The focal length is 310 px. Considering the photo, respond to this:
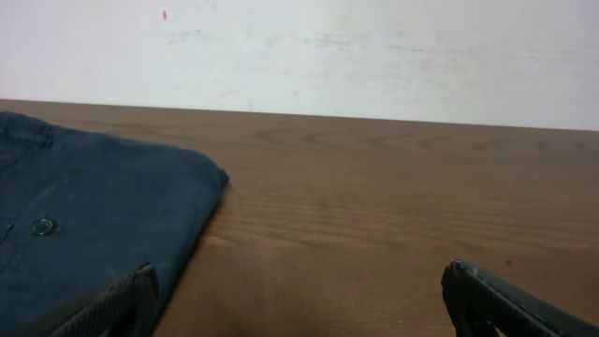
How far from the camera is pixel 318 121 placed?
0.589 meters

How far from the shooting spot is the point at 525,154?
538 millimetres

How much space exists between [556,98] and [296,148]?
557mm

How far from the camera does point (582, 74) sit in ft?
1.942

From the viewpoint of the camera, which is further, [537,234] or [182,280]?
[537,234]

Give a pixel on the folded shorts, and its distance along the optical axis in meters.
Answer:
[85, 225], 0.258 meters

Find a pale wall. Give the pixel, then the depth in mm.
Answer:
[374, 47], 548 mm

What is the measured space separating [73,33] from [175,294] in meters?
0.515

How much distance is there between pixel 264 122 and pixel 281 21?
0.580ft

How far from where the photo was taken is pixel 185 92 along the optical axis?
0.577m

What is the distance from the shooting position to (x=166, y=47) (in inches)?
21.06

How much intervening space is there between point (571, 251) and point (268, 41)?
0.523 m

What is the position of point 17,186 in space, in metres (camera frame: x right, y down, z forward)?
(-0.268, 0.016, 0.283)

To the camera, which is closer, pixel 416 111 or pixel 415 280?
pixel 415 280

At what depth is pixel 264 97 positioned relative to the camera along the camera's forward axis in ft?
1.929

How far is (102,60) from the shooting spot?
542mm

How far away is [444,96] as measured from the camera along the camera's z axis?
1.976 feet

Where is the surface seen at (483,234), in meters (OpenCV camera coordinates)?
(0.214, 0.076, 0.355)

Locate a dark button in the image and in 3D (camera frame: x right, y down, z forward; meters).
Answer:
[43,225], at (-0.216, 0.047, 0.251)

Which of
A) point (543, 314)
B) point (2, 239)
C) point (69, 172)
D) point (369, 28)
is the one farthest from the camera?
point (369, 28)
